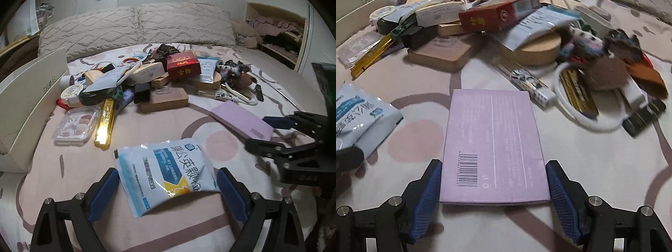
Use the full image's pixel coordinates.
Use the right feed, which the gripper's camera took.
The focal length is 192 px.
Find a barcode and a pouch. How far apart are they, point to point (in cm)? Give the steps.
Barcode: pixel (468, 170), depth: about 10.9 cm
Pouch: pixel (357, 121), depth: about 12.8 cm
Offset in the image plane: about 10.1 cm
Depth offset = 12.8 - 10.9 = 1.9 cm
Total distance = sqrt(offset in the image plane^2 + depth offset^2) = sqrt(10.1^2 + 1.9^2) = 10.3 cm
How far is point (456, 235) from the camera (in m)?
0.09
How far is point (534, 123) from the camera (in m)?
0.13
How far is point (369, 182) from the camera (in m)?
0.11
